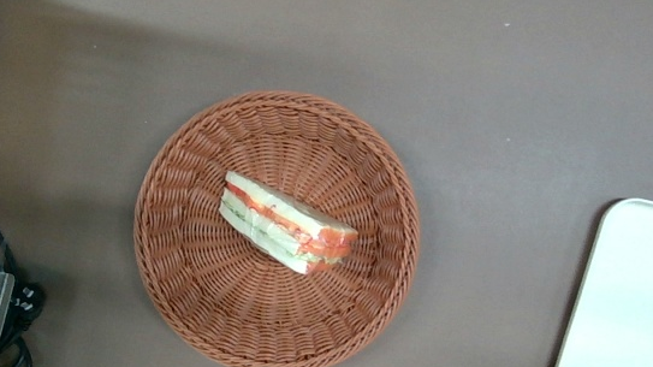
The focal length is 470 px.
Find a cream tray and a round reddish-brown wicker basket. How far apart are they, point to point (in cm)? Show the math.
Cream tray: at (633, 308), depth ~ 54.2 cm
Round reddish-brown wicker basket: at (187, 284), depth ~ 52.1 cm
Offset across the image ~ 51.6 cm
Depth offset = 54.2 - 52.1 = 2.1 cm
Straight-line distance = sqrt(offset across the image**2 + depth offset**2) = sqrt(51.6**2 + 2.1**2) = 51.6 cm
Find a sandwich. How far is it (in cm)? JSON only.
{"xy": [285, 223], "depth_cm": 46.7}
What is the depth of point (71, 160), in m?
0.527
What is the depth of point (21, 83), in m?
0.517
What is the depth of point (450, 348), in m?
0.553
